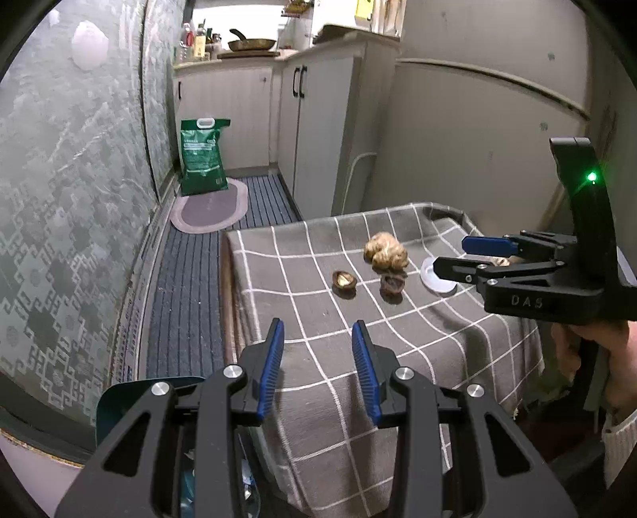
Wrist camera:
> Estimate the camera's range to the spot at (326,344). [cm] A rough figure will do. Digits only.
16
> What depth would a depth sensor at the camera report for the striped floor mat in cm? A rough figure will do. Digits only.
76
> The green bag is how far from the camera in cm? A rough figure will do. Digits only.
110
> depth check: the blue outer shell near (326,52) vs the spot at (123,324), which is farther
Not found
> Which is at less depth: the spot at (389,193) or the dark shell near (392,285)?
dark shell near (392,285)
